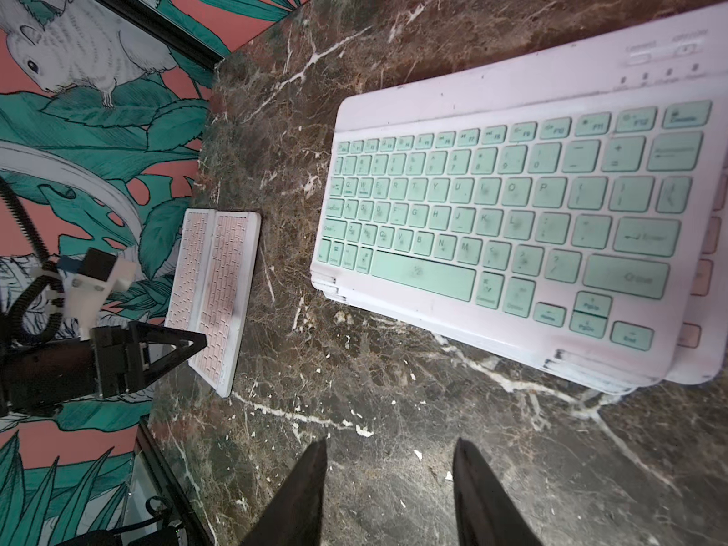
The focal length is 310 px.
Which way and how far, horizontally and vertically, to line the fingers up with the mint-green keypad at (562, 262)?
=> 0.084 m right, 0.029 m up
From the fingertips, how far forward (along the gripper axis) is the mint-green keypad at (562, 262)?
=> 0.075 m
